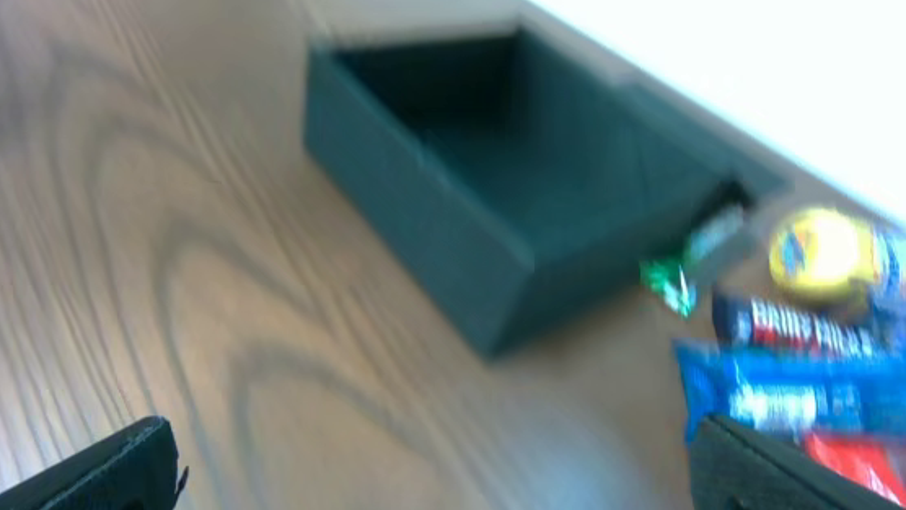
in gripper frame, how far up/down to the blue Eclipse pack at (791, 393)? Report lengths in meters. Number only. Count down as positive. 0.095
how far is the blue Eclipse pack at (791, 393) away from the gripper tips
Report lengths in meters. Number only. 0.246
